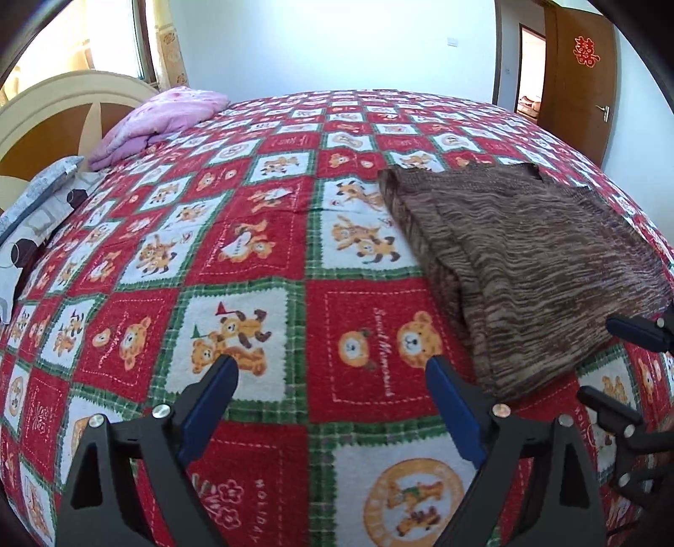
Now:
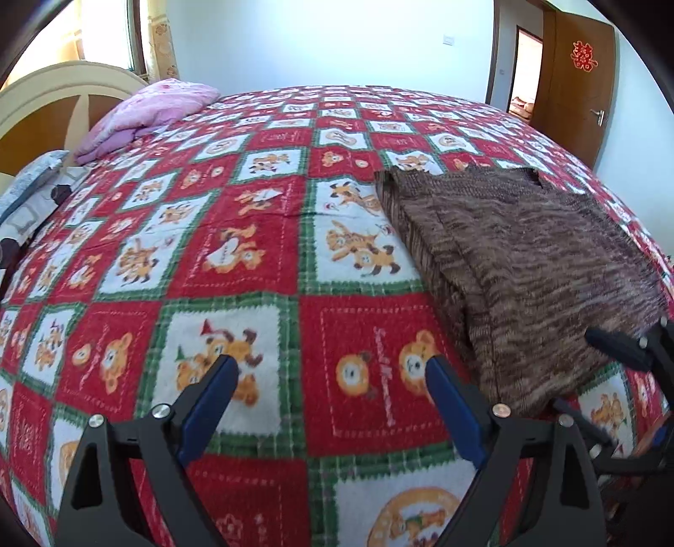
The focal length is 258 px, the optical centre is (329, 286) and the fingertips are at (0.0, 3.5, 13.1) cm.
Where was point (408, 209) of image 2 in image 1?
[408, 203]
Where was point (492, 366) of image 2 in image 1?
[484, 340]
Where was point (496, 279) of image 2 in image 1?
[489, 261]
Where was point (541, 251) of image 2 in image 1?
[538, 239]
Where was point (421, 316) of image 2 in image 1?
[419, 298]
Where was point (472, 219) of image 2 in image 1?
[469, 211]
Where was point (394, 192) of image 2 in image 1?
[396, 189]
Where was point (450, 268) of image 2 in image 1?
[445, 253]
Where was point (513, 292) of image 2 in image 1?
[506, 275]
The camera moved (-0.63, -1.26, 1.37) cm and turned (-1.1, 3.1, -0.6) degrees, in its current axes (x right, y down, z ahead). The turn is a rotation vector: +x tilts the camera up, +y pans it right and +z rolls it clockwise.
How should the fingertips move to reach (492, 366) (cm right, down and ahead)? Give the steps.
In image 1: (484, 340)
Lens distortion: too large to triangulate
Depth by eye: about 11.2 cm
Right of the camera: about 8.6 cm
Down from the camera: about 4.2 cm
From the fingertips = (right, down, depth) - fingertips = (8.6, 4.2, 11.2) - (0.0, 3.5, 13.1) = (8.6, 0.7, -1.9) cm
Between the fingers? no
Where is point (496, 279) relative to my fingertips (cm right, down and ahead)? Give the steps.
In image 1: (489, 261)
Lens distortion: too large to triangulate
Depth by eye: about 14.1 cm
Right of the camera: about 10.8 cm
Down from the camera: about -0.5 cm
From the fingertips = (right, down, depth) - fingertips = (10.8, -0.5, 14.1) - (0.0, 3.5, 13.1) = (10.8, -4.0, 1.0) cm
Between the fingers? no
